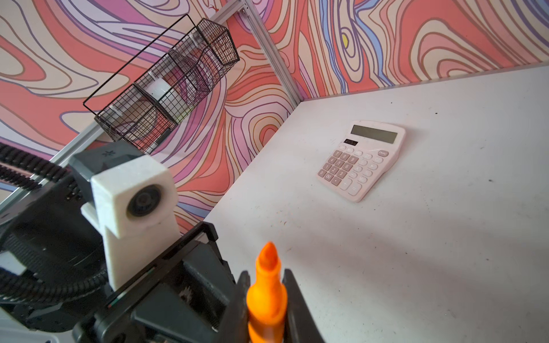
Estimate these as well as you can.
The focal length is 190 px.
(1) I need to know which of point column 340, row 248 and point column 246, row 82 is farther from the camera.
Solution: point column 246, row 82
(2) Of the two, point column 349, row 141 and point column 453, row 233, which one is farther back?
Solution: point column 349, row 141
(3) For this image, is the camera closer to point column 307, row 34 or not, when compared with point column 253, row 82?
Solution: yes
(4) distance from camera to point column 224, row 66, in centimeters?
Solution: 59.2 cm
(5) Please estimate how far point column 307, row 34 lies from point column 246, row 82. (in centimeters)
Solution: 24.1 cm
